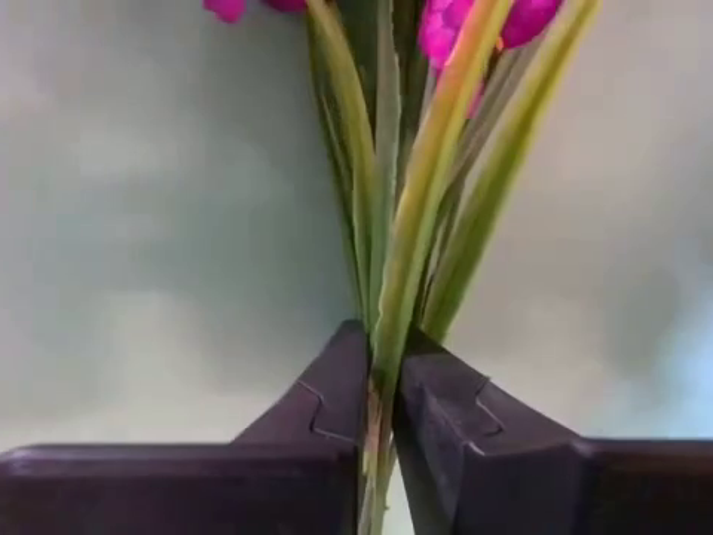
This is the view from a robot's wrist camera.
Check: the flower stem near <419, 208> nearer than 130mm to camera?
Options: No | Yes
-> Yes
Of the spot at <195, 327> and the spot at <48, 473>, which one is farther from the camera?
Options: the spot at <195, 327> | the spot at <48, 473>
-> the spot at <195, 327>
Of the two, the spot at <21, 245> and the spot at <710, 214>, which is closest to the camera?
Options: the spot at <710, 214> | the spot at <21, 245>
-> the spot at <21, 245>
